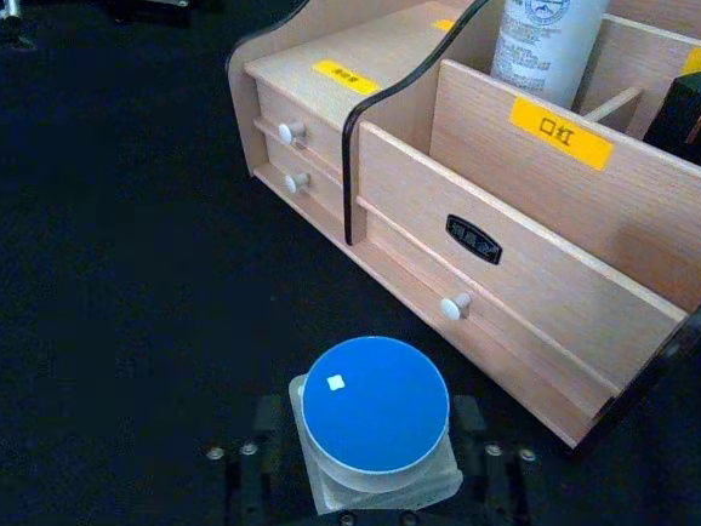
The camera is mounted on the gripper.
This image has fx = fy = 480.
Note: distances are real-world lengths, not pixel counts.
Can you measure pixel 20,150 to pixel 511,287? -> 390 millimeters.
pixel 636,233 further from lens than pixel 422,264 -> No.
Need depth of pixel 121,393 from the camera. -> 235 millimeters.
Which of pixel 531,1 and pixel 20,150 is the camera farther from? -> Pixel 20,150.
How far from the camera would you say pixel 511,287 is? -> 205 millimeters.
